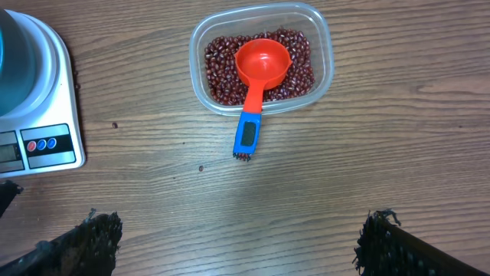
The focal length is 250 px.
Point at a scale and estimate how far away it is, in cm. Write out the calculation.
Pixel: (41, 149)
Endpoints: (42, 22), (42, 172)
Size in the image = 172 - 22 = 150 px
Actual size: about 20.3 cm
Distance = focal length * actual size / size in the image = 250 * 20.3 / 150 = 33.8 cm
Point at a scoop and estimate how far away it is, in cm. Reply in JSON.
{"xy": [262, 60], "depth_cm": 31.4}
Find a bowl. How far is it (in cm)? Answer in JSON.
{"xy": [250, 20], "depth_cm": 28.9}
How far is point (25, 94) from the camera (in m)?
0.31
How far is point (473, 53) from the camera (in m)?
0.34
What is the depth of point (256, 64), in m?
0.31
